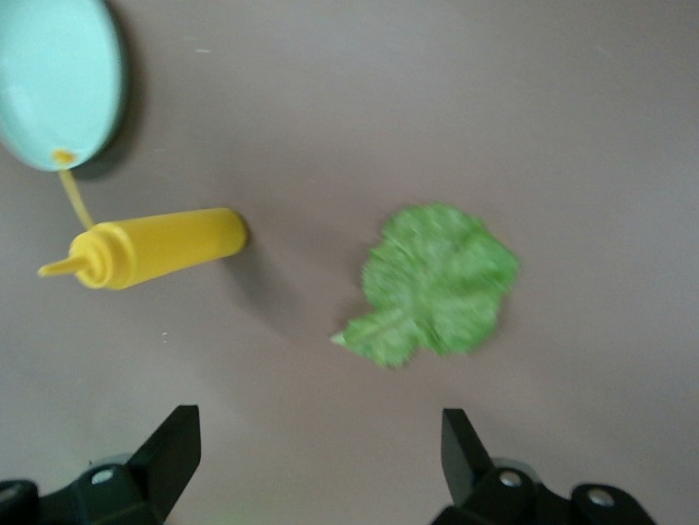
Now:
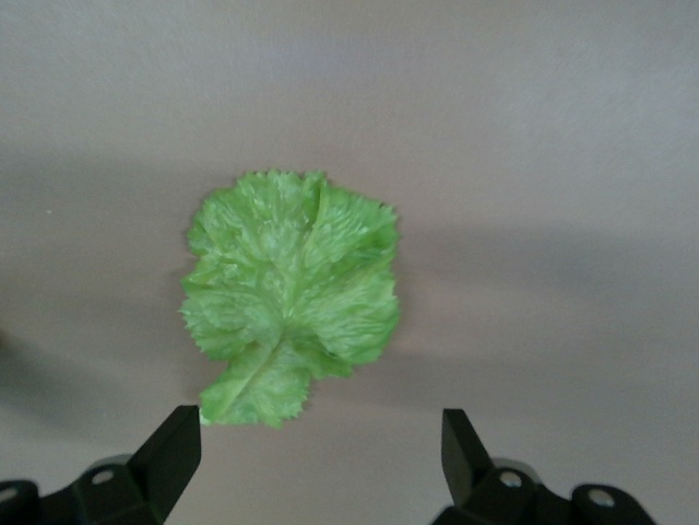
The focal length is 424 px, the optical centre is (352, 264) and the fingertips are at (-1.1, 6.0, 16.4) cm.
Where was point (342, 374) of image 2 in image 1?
[438, 352]
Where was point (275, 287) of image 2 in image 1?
[420, 277]
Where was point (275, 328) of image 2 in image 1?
[409, 302]
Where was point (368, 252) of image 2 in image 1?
[489, 280]
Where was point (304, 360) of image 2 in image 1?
[418, 331]
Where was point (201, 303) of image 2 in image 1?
[375, 267]
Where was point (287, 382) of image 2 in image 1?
[401, 341]
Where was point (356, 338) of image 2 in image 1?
[457, 330]
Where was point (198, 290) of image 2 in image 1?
[375, 259]
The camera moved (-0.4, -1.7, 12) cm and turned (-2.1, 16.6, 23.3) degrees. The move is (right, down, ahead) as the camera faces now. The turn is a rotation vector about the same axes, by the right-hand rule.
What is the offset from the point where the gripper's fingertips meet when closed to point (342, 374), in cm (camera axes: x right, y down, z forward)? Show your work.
Match in image 1: (438, 352)
Lens distortion: small
With the camera's turn undone = (438, 352) rotated by (2.1, -16.6, -23.3) degrees = (341, 319)
Shift in y = 319 − 374 = -55 px
Pixels from centre = 319 − 264 = 55 px
Depth = (focal length × move down − pixels from centre × move ahead) ÷ shift = (424 × (-1.7) − 55 × 12) ÷ (-55) = (-720.8 − 660) ÷ (-55) = -1380.8 ÷ (-55) = 25.1 cm
Right of the camera = (x − centre x) × depth ÷ focal length = (342 − 352) × 25.1 ÷ 424 = -0.6 cm
Down from the camera = (y − centre y) × depth ÷ focal length = (374 − 264) × 25.1 ÷ 424 = 6.5 cm
From the fingertips = (right, down, depth) − fingertips = (-0.6, 6.5, 25.1) − (-1.1, 6.0, 16.4) = (0.5, 0.5, 8.7) cm
Between the fingers? no
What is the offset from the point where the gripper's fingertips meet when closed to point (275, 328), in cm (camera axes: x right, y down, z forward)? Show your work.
Match in image 1: (409, 302)
Lens distortion: small
With the camera's turn undone = (409, 302) rotated by (2.1, -16.6, -23.3) degrees = (296, 286)
Shift in y = 286 − 328 = -42 px
Pixels from centre = 286 − 264 = 22 px
Depth = (focal length × move down − pixels from centre × move ahead) ÷ shift = (424 × (-1.7) − 22 × 12) ÷ (-42) = (-720.8 − 264) ÷ (-42) = -984.8 ÷ (-42) = 23.4 cm
Right of the camera = (x − centre x) × depth ÷ focal length = (275 − 352) × 23.4 ÷ 424 = -4.2 cm
Down from the camera = (y − centre y) × depth ÷ focal length = (328 − 264) × 23.4 ÷ 424 = 3.5 cm
From the fingertips = (right, down, depth) − fingertips = (-4.2, 3.5, 23.4) − (-1.1, 6.0, 16.4) = (-3.1, -2.5, 7.0) cm
Between the fingers? no
